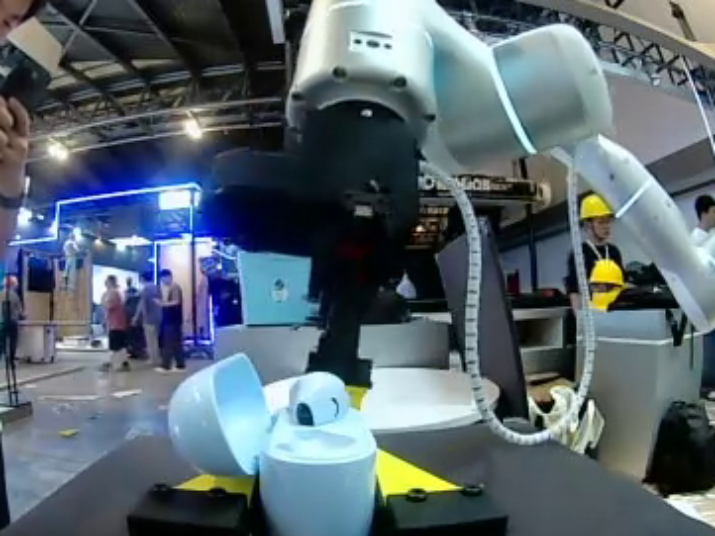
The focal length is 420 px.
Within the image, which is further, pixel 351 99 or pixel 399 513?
pixel 351 99

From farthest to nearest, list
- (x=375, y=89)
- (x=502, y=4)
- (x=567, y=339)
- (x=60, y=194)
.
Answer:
1. (x=60, y=194)
2. (x=502, y=4)
3. (x=567, y=339)
4. (x=375, y=89)

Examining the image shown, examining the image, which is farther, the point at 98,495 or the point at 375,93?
the point at 98,495

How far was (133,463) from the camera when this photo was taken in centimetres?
46.4

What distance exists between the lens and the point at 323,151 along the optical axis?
0.676 feet

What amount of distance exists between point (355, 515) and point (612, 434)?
220.2cm

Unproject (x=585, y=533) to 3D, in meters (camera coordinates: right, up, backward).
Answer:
(0.217, -0.235, -0.284)

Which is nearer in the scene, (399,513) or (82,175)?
(399,513)

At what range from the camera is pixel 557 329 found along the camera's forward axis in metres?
2.654

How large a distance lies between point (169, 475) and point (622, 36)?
506.2 centimetres

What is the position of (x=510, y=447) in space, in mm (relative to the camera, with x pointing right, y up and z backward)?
(228, -257, -540)

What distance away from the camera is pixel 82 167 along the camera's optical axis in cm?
605.8

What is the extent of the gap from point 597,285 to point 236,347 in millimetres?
1831

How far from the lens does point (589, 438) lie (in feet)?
3.819

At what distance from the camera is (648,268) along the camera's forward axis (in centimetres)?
188.4

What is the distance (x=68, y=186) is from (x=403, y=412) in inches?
294.54

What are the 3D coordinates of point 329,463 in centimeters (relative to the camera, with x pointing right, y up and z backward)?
(-0.6, -4.5, -8.9)

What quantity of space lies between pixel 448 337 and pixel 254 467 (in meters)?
1.505

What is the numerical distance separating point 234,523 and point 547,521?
373mm

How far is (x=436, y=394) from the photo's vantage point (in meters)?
1.007

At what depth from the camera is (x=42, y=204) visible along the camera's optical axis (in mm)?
5786

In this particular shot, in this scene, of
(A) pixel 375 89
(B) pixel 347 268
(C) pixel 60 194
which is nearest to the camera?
(B) pixel 347 268

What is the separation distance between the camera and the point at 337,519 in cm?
8.9
